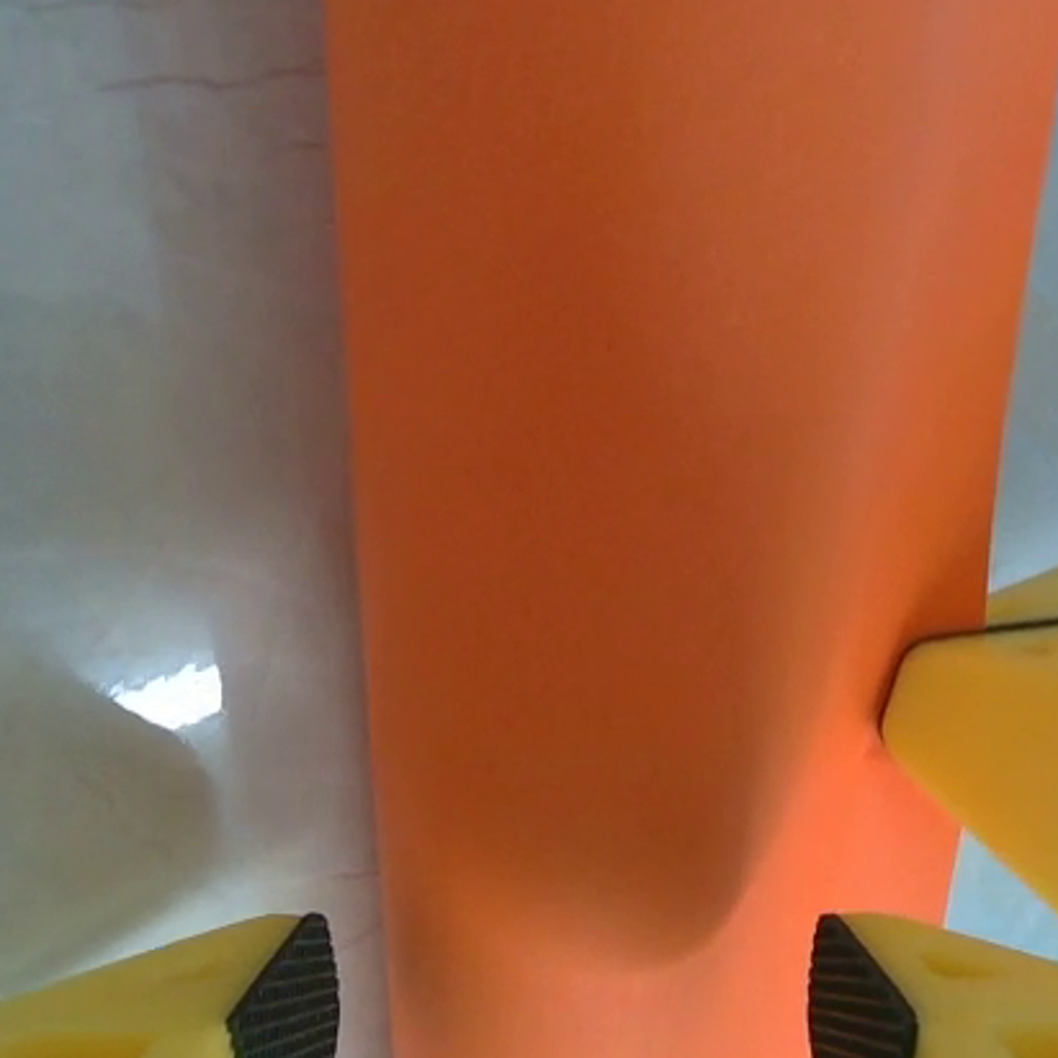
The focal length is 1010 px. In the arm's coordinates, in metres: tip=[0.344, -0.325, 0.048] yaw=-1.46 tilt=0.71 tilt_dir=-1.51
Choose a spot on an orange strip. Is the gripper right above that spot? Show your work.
Orange strip: pixel (688, 225)
Going straight down, the gripper lands at: (570, 965)
Error right in the picture: about 0.010 m
Error up in the picture: about 0.063 m
Picture right, in the arm's axes = (cos(yaw), sin(yaw)) = (cos(-1.46), sin(-1.46)) = (0.111, -0.994)
Picture up, in the arm's axes = (-sin(yaw), cos(yaw)) = (0.994, 0.111)
Move = error right * picture right + error up * picture up = 0.010 * (0.111, -0.994) + 0.063 * (0.994, 0.111) = (0.064, -0.003) m
Target = tip + move = (0.344, -0.325) + (0.064, -0.003) = (0.408, -0.328) m
Distance to move = sqrt(0.064^2 + (-0.003)^2) = 0.064 m
Lined up (within 0.02 m)? 0.064 >= 0.02, so no
